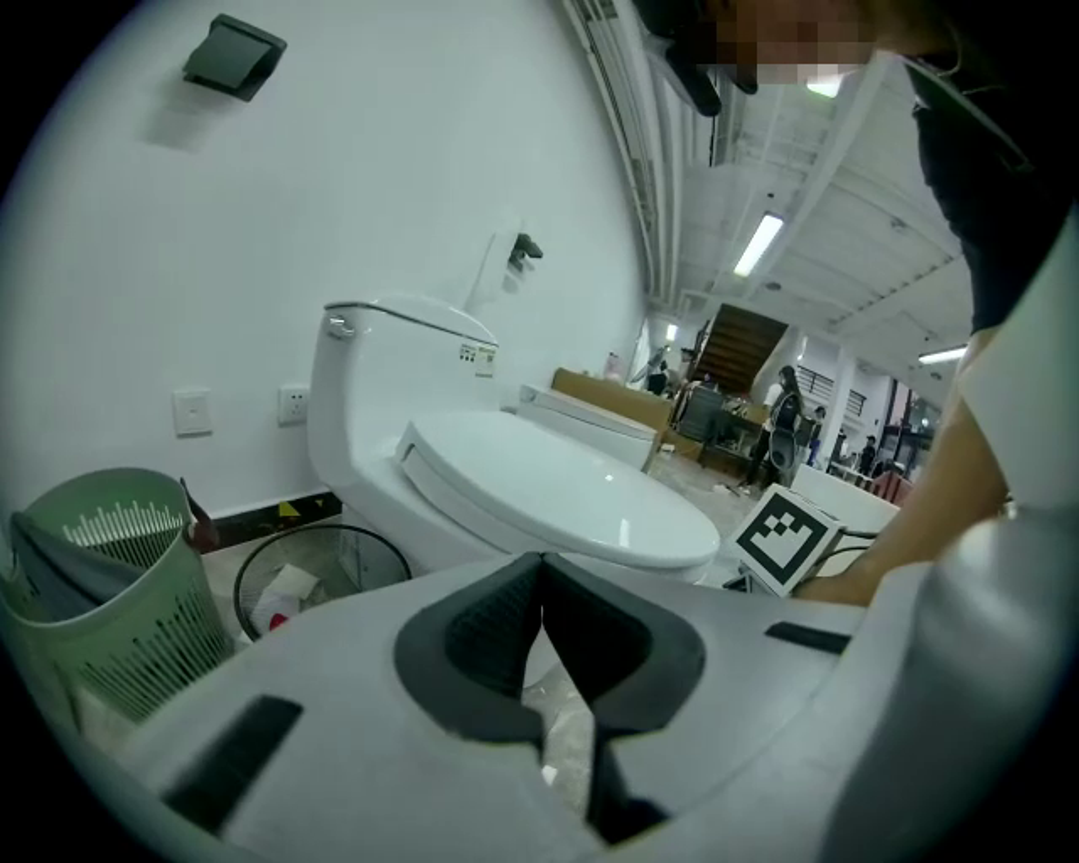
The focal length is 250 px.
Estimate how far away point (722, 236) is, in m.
2.232
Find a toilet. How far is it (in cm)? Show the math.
Location: (601, 430)
Opposite edges: (522, 396), (650, 451)
Apparent span = sqrt((650 - 522)**2 + (451 - 396)**2) = 139 px
True span ~ 67.1 cm
Distance from the camera = focal length * true span / apparent span = 250 * 67.1 / 139 = 120.7 cm
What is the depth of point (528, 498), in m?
0.246
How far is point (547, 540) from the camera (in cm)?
21.7
